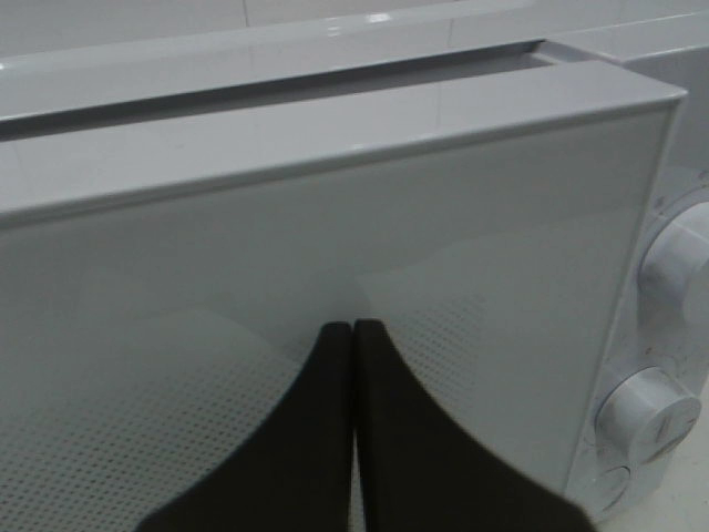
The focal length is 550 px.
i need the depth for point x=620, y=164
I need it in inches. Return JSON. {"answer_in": 5.0}
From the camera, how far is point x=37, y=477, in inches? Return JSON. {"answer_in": 4.5}
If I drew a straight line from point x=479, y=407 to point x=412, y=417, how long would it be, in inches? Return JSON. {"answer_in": 3.2}
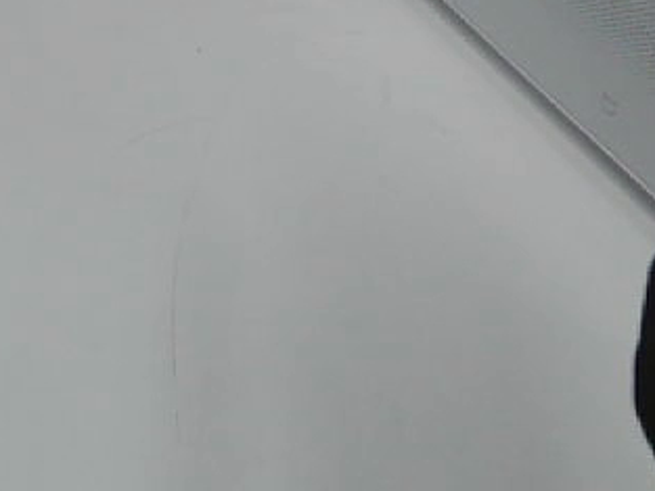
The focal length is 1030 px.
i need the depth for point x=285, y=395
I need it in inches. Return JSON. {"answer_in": 15.6}
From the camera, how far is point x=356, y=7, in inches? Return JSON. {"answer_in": 20.2}
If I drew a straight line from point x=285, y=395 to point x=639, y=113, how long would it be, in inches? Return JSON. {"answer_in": 7.1}
